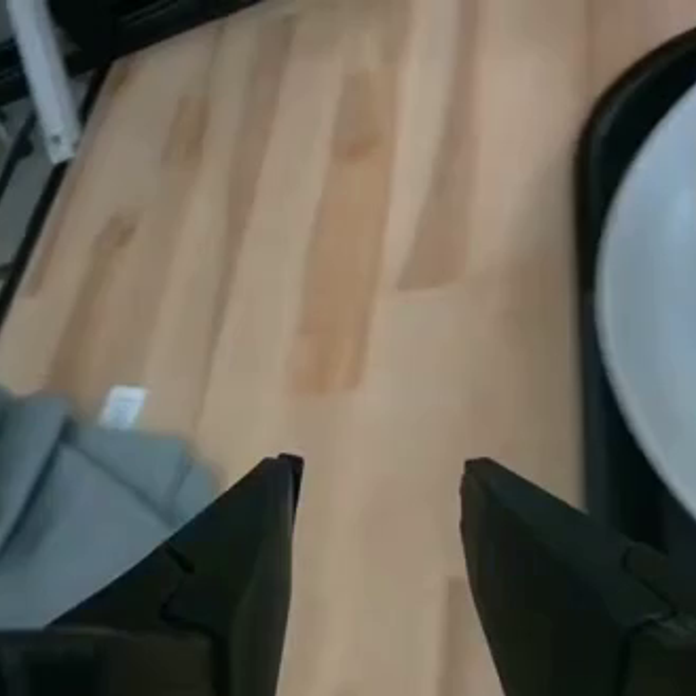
Query: Rotate the picture 90 degrees clockwise: which edge, bottom or top, is the white label located at x=125, y=400 now closer to? Answer in JSON.
Result: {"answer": "top"}
Query: Which side edge of the frame is the white label located at x=125, y=400 closest to: left or right? Answer in JSON.
Result: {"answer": "left"}
